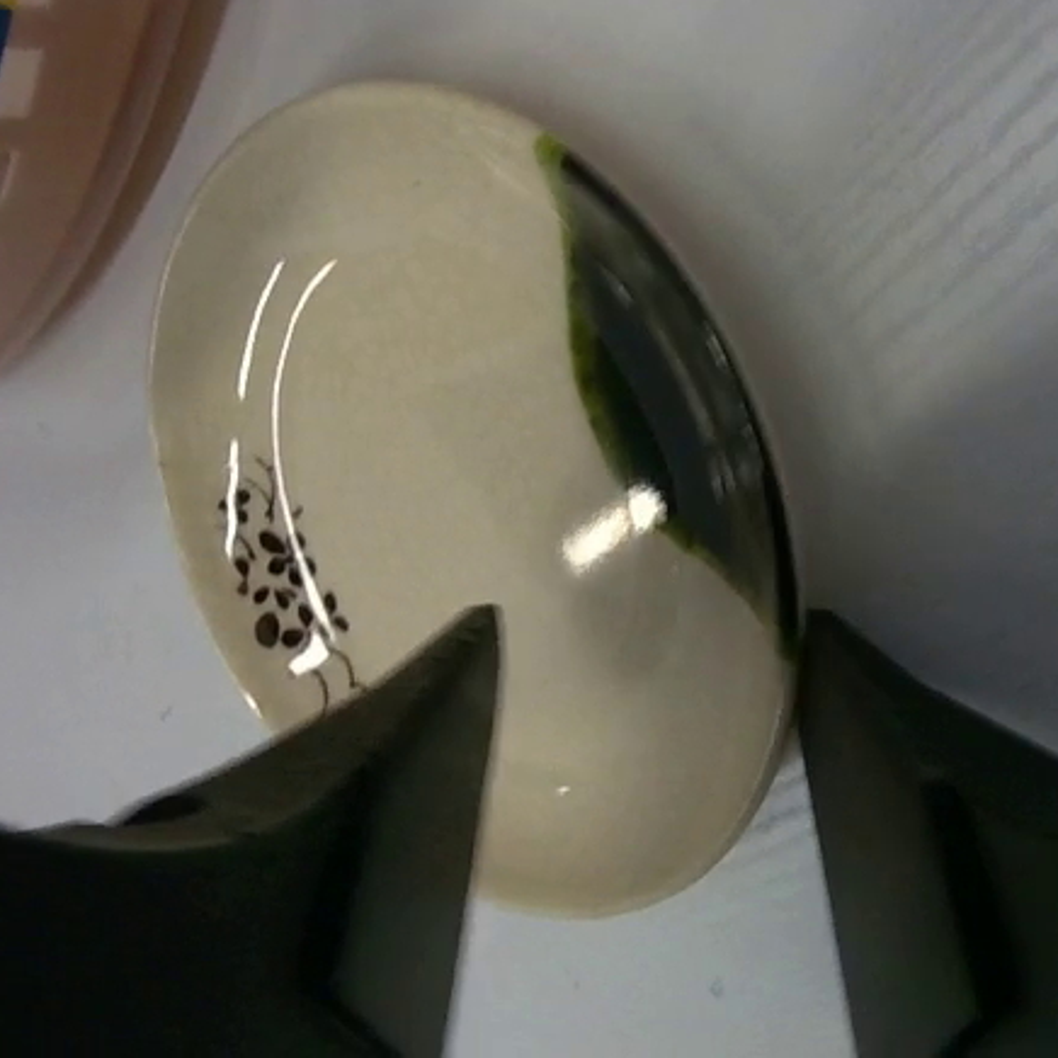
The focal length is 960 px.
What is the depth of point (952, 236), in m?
0.12
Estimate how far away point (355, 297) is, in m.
0.18
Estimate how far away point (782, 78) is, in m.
0.13
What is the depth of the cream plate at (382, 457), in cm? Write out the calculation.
True span: about 15.3 cm
Edge pixels: (259, 124), (652, 899)
Span in pixels = sqrt((652 - 259)^2 + (899 - 124)^2) = 869 px
Depth = focal length * true span / span in pixels = 960 * 15.3 / 869 = 16.9 cm
